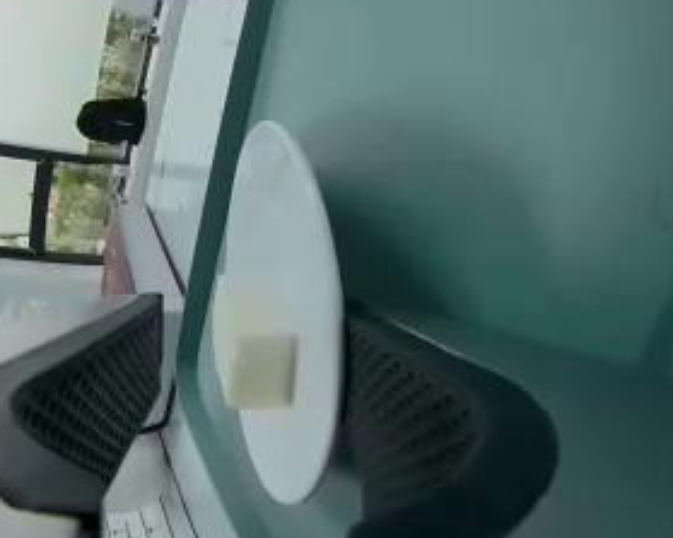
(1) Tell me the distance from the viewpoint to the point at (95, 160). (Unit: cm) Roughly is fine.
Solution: Close to 242cm.
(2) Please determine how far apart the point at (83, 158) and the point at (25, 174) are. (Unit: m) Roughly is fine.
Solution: Looks like 0.50m.
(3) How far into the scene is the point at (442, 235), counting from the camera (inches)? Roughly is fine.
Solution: 5in.
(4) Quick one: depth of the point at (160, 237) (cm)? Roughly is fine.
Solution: The camera is 39cm from the point at (160, 237).
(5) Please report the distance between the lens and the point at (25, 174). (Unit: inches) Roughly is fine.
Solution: 84in, roughly.
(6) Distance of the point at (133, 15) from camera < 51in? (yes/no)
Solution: No.
